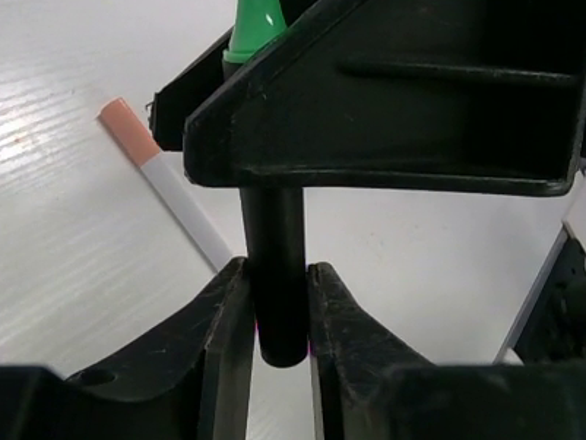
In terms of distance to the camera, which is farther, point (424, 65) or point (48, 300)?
point (48, 300)

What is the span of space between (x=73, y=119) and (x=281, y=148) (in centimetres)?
16.2

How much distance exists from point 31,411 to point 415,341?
33.0cm

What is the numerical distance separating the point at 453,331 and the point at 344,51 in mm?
305

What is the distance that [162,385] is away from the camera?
0.232 feet

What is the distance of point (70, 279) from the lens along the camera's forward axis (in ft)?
0.727

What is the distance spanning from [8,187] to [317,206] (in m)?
0.167

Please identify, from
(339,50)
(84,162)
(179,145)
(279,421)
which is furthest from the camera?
(279,421)

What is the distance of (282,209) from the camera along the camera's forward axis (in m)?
0.127

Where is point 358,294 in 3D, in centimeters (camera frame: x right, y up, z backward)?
(3.8, -4.3, -32.9)

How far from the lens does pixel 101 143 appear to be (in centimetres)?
25.0

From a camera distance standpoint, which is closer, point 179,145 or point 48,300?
point 179,145

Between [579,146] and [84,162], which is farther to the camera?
[84,162]

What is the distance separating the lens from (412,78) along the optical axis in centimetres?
11.4

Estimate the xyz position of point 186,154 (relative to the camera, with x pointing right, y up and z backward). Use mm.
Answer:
(-21, 13, -114)

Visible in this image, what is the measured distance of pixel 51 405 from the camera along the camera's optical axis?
0.041 m

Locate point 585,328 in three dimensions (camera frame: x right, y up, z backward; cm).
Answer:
(23.7, -8.8, -45.8)

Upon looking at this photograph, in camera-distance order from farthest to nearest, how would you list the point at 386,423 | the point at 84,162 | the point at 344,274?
the point at 344,274, the point at 84,162, the point at 386,423

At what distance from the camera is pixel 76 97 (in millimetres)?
249

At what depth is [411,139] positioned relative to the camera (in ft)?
0.384

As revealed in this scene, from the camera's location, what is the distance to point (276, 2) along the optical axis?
119 millimetres

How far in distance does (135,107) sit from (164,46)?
0.044 metres

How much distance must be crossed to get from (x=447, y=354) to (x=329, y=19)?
301 millimetres
